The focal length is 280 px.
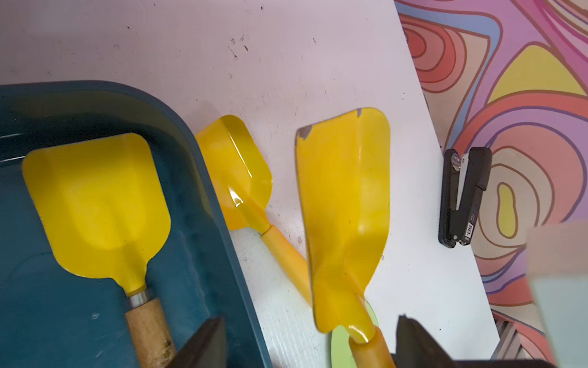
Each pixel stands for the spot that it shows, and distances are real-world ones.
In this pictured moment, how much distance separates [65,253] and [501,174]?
0.564m

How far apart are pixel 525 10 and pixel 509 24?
22 millimetres

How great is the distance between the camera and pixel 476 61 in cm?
43.1

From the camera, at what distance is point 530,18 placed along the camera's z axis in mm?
362

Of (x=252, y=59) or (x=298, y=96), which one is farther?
(x=298, y=96)

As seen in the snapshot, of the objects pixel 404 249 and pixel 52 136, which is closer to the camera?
pixel 52 136

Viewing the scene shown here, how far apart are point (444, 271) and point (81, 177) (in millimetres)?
449

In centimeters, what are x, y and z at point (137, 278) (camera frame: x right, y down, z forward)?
(-10.7, 6.0, 20.0)

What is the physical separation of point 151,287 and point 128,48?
178mm

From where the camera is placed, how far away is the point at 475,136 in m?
0.464

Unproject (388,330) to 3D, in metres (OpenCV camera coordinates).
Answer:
(0.116, 0.166, 0.337)

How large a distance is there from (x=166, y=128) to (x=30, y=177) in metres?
0.077

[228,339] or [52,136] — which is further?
[228,339]

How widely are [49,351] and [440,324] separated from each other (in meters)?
0.427

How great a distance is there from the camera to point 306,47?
0.331 meters

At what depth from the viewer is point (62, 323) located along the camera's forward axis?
0.614 ft

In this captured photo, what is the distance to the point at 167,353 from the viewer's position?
0.636 ft

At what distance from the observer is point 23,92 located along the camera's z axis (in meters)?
0.142

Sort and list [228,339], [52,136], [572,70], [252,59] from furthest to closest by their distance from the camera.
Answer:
[572,70] → [252,59] → [228,339] → [52,136]

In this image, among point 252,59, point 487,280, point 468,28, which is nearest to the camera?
point 252,59

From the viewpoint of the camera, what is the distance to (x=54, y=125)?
0.176m

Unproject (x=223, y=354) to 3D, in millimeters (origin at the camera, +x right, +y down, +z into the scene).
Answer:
(-24, 55, 98)

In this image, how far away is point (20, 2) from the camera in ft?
0.655
